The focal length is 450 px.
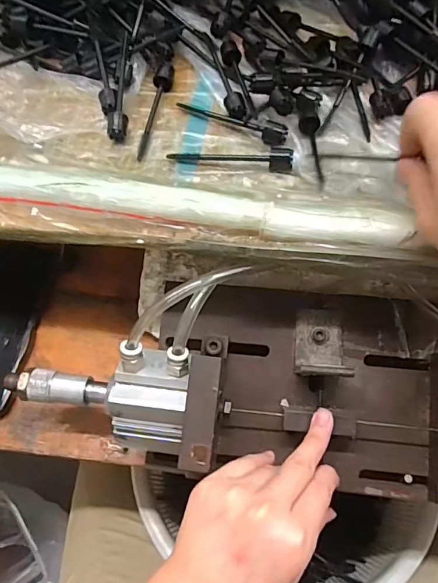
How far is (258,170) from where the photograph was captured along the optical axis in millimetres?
315

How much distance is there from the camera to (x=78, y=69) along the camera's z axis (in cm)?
35.2

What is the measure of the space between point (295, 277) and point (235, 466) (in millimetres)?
164

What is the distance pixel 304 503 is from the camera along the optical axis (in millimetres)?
251

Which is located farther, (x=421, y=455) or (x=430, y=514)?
(x=430, y=514)

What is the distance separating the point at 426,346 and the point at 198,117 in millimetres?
246

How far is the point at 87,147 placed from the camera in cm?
33.2

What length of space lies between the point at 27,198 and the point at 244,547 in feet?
0.82

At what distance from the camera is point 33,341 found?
41.0cm

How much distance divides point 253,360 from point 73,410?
0.16 metres

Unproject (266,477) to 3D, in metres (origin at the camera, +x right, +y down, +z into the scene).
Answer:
(0.028, 0.111, 0.269)

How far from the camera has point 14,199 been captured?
30.4cm

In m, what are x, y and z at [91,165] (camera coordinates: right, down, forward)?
(-0.090, -0.089, 0.319)

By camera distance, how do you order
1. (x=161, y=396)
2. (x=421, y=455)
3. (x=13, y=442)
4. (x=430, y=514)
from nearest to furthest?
1. (x=161, y=396)
2. (x=421, y=455)
3. (x=13, y=442)
4. (x=430, y=514)

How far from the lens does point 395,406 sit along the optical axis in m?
0.34

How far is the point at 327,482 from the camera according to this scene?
10.87 inches

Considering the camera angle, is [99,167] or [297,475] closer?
[297,475]

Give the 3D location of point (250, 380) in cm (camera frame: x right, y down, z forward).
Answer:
(2.5, 6.9, 35.0)

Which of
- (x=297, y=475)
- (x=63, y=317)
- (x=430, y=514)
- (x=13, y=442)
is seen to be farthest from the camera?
(x=430, y=514)

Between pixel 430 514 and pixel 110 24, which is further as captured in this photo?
pixel 430 514

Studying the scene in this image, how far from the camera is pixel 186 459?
10.84 inches

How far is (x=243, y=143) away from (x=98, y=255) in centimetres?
18.5

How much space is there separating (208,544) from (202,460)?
47 millimetres
